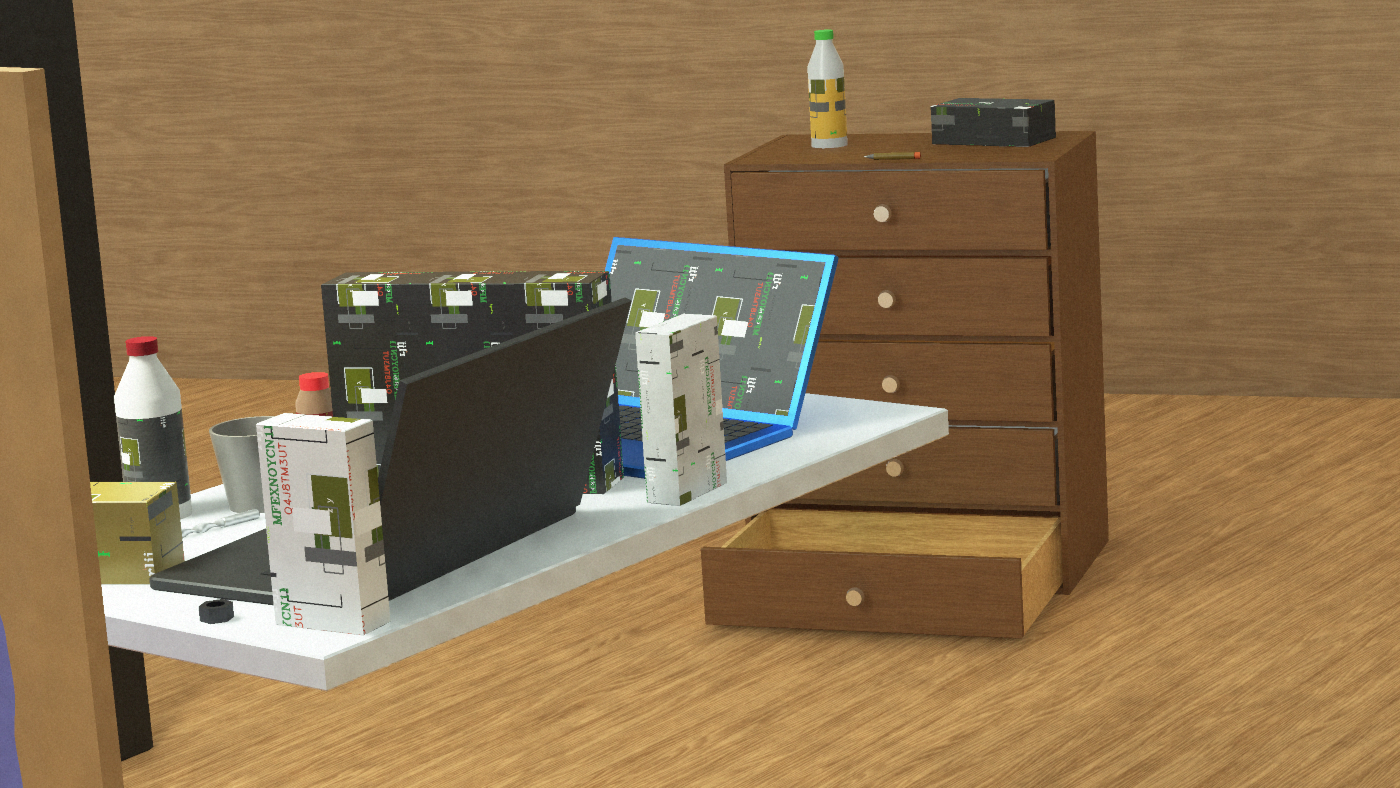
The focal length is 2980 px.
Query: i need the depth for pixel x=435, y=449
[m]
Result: 2.54 m.
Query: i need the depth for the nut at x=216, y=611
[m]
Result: 2.54 m.
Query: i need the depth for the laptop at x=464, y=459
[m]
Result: 2.59 m.
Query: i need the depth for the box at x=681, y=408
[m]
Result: 2.82 m.
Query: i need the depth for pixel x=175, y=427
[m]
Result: 2.88 m.
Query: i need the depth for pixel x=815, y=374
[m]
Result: 4.65 m.
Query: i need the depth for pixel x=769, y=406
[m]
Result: 3.08 m.
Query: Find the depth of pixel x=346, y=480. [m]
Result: 2.45 m.
